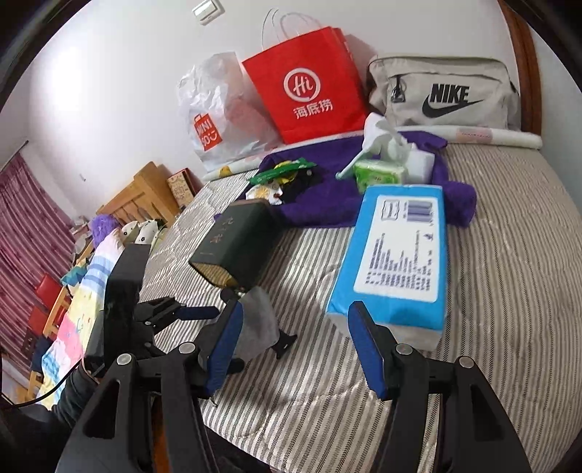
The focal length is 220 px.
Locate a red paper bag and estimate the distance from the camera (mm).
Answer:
(309, 87), 407 mm

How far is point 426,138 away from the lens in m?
0.308

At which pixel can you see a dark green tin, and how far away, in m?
(236, 244), 0.262 m

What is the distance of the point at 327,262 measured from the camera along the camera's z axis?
0.270 meters

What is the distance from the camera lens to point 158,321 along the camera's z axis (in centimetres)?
21.0

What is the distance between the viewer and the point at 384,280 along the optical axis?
0.157 metres

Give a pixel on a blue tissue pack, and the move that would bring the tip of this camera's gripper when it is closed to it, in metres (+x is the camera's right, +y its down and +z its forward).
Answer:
[397, 255], offset (0.080, -0.030, 0.036)

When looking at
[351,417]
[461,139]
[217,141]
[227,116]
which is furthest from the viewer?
[217,141]

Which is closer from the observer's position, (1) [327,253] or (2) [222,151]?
(1) [327,253]

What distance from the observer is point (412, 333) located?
0.136 meters

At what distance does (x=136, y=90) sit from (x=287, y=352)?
1082 millimetres

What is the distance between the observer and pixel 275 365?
20.6 centimetres

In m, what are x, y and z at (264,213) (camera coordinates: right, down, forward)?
(-0.042, -0.047, 0.299)

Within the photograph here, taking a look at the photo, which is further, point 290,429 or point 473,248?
point 473,248

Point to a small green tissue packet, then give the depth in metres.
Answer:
(378, 175), 0.258 metres

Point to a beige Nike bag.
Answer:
[444,95]

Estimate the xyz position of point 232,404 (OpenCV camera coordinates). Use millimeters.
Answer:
(-66, 166, 188)

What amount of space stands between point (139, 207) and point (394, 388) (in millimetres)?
1513

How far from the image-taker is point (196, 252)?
280mm

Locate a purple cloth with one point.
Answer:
(327, 197)

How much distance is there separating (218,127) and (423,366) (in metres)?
0.598

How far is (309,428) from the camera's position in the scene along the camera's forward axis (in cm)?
15.1

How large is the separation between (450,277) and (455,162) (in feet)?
0.774
